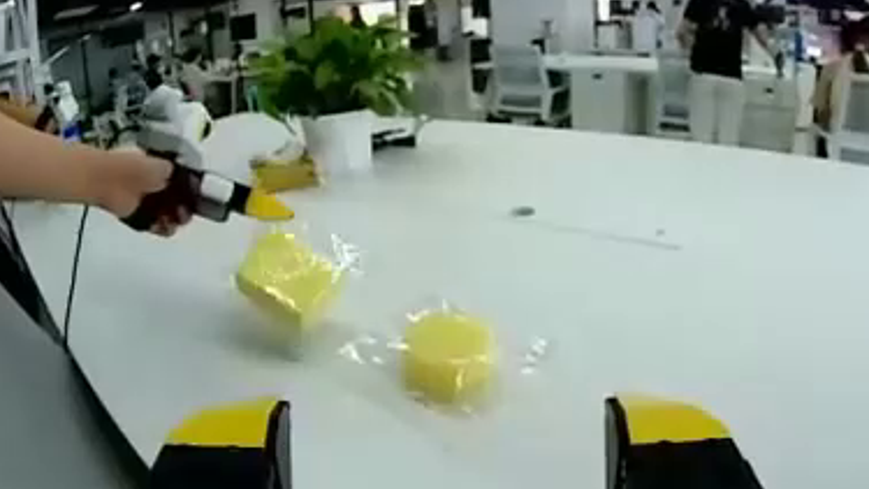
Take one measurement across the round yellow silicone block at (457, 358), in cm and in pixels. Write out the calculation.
True size ≈ 7.3 cm
Endpoints: (404, 358), (497, 358)
Size in the image = 497 − 404 = 93 px
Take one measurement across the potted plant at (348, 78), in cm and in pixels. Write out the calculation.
True size ≈ 27.4 cm
Endpoints: (300, 122), (400, 32)
Size in the image = √((400 − 300)² + (122 − 32)²) = 135 px
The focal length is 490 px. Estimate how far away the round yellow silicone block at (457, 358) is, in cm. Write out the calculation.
Distance from the camera = focal length × true size ÷ size in the image = 490 × 7.3 ÷ 93 = 38.5 cm
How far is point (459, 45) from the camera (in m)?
5.705
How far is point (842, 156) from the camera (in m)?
1.839
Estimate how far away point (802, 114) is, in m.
2.698
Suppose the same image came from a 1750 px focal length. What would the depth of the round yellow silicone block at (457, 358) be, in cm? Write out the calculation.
Distance from the camera = focal length × true size ÷ size in the image = 1750 × 7.3 ÷ 93 = 137.4 cm
